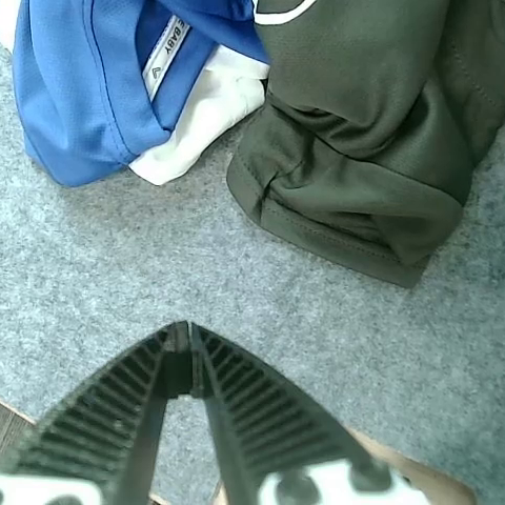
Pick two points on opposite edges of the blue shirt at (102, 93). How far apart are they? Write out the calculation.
Physical size ≈ 12.2 cm
Edge pixels: (15, 93), (263, 93)
Size in the image = 263 - 15 = 248 px
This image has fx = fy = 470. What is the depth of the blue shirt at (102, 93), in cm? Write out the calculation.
Distance from the camera = focal length · physical size / size in the image = 470 · 12.2 / 248 = 23.1 cm
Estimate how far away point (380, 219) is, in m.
0.22
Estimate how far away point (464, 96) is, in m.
0.21
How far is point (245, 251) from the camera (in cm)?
25.5
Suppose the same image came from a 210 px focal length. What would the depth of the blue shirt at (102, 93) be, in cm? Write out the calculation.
Distance from the camera = focal length · physical size / size in the image = 210 · 12.2 / 248 = 10.3 cm
